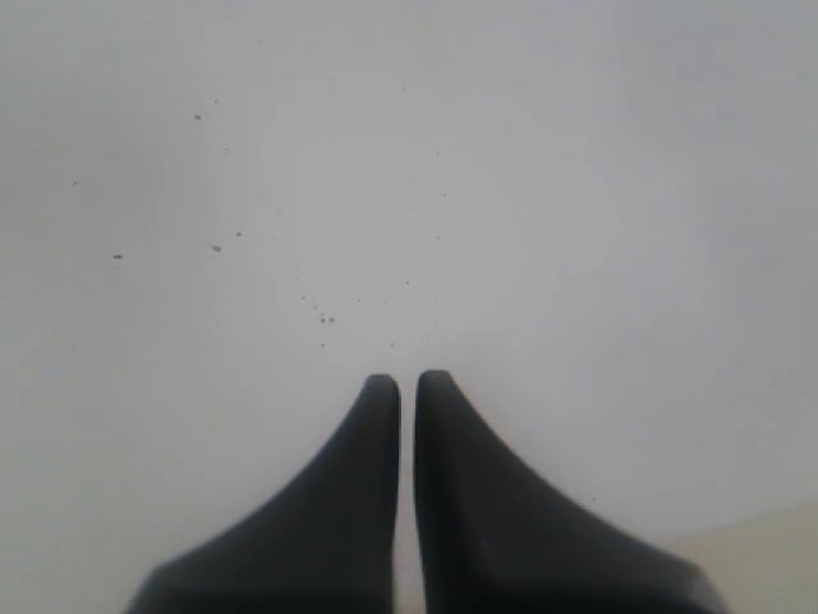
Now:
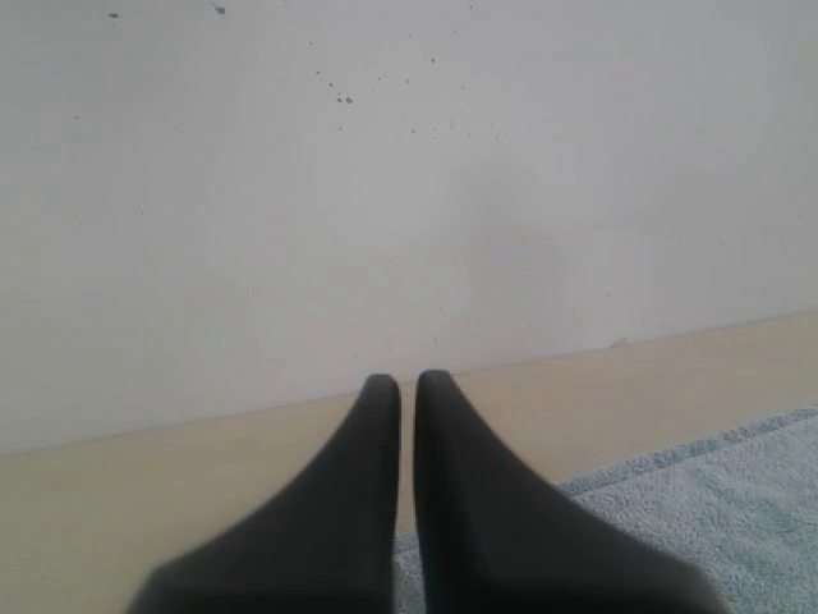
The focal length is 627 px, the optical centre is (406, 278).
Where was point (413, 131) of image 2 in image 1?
[393, 345]
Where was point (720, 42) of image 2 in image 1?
[664, 260]
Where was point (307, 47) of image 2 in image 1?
[295, 277]
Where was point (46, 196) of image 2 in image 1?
[36, 424]
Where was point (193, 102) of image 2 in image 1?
[187, 329]
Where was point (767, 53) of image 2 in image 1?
[708, 266]
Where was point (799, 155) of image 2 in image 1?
[756, 355]
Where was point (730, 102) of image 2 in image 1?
[682, 310]
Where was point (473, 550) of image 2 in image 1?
on the gripper
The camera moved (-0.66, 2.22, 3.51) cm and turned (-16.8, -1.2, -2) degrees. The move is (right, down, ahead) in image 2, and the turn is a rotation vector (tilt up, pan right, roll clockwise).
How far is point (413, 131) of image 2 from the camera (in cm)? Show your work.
Same point in image 1: (393, 345)
Lens distortion: small
With the camera's turn undone = (393, 345) rotated by (16.8, 1.2, 2) degrees = (407, 159)
Shift in y = 159 - 131 = 28 px
Pixels from centre = 159 - 278 = -119 px
Depth = (focal length * move down - pixels from centre * move ahead) / shift = (627 * 2.22 - (-119) * 3.51) / 28 = (1391.94 - (-417.69)) / 28 = 1809.63 / 28 = 64.6 cm
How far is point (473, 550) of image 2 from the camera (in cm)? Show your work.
Same point in image 1: it moves with the camera, so can't triangulate
Depth by eye: about 6.0 cm
